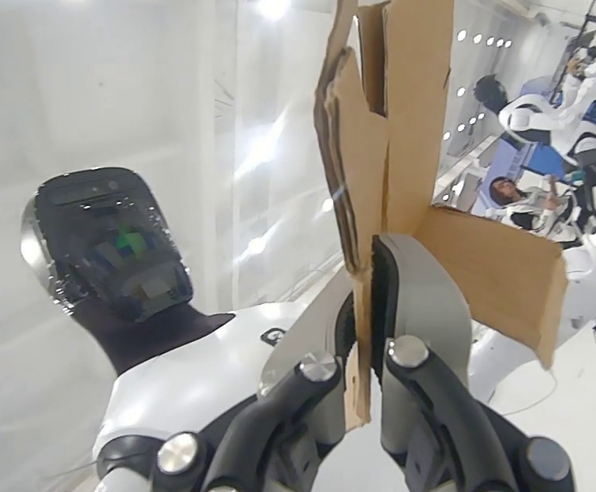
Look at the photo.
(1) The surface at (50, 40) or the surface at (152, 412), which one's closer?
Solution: The surface at (152, 412).
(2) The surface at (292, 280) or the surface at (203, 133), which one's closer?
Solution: The surface at (203, 133).
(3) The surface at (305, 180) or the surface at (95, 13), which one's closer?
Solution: The surface at (95, 13).
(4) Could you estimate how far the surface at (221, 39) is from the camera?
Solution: 14.7ft.
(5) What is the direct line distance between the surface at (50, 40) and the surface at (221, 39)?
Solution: 5.6ft.
